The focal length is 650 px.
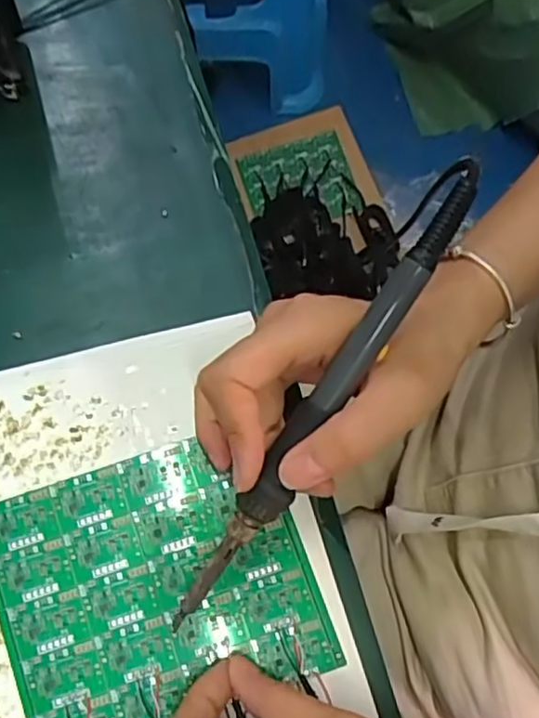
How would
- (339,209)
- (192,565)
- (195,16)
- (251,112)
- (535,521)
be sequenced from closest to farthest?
(192,565), (535,521), (339,209), (195,16), (251,112)

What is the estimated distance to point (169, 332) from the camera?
333 mm

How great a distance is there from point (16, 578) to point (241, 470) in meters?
0.125

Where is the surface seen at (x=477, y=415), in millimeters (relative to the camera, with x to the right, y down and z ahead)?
(123, 40, 403)

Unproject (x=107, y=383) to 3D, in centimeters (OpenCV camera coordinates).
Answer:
(-8.2, 1.5, 31.8)

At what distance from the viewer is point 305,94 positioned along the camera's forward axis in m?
1.299

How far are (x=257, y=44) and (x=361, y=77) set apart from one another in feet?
0.700

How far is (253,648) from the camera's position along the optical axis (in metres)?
0.280

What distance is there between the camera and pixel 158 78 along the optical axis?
0.389 meters

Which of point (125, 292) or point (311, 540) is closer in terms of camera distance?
point (311, 540)

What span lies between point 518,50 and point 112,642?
1.181 metres

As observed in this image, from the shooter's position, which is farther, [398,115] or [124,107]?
[398,115]

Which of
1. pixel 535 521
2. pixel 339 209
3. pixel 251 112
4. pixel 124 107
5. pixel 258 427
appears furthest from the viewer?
pixel 251 112

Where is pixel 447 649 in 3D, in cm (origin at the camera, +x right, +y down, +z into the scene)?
(10.7, 18.0, 37.8)

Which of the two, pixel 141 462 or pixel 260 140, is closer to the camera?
pixel 141 462

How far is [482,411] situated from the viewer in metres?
0.400

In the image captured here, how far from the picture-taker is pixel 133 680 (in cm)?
26.9

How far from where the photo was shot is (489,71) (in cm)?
122.1

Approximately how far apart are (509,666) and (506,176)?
1.099 m

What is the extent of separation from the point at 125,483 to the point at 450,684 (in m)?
0.240

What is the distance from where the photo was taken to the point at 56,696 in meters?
0.263

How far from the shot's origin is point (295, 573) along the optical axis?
0.293 meters

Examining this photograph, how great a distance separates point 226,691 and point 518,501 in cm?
19.5
